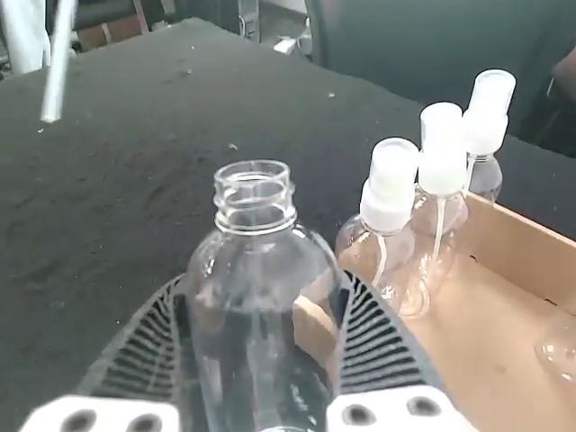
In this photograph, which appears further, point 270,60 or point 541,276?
point 270,60

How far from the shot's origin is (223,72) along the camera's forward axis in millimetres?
488

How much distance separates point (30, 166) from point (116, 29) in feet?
7.250

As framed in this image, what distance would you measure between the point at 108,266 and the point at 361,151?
0.236 m

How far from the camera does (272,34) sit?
2.398 m

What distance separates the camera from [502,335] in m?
0.251

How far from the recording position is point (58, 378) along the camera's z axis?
0.787 feet

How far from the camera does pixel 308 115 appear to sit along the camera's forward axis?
0.422 m

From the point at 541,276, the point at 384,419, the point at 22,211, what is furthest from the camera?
the point at 22,211

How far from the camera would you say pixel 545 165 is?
36.4cm

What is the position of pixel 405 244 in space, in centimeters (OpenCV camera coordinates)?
(5.7, 1.5, 19.0)

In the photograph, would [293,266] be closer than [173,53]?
Yes

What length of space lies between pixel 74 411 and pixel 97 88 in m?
0.463

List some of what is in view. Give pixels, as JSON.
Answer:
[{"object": "clear bottle", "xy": [262, 298]}]

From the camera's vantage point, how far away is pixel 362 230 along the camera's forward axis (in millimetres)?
189

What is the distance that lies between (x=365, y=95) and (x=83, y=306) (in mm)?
341

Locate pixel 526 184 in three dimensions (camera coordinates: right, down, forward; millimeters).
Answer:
(206, -23, 347)

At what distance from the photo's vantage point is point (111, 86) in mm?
468
